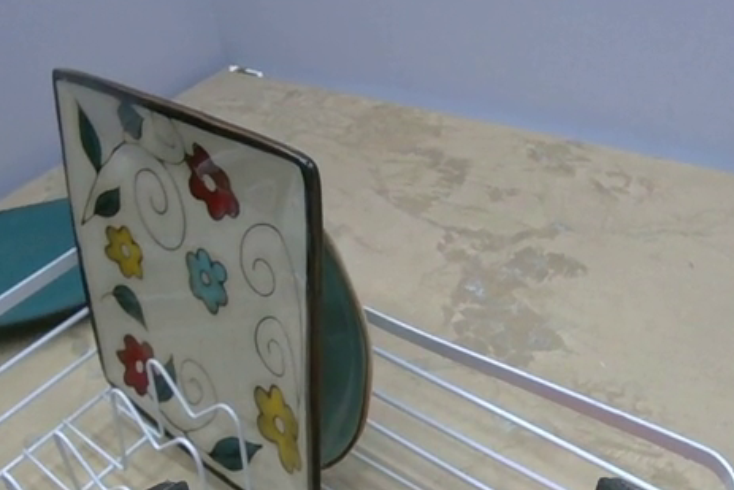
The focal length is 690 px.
Does the right side of the frame lie nearer to the square flower-patterned plate located at [192, 194] than the left side does? no
Starting at the middle of the photo, does the path to the square flower-patterned plate located at [192, 194] head away from or towards the left border? towards
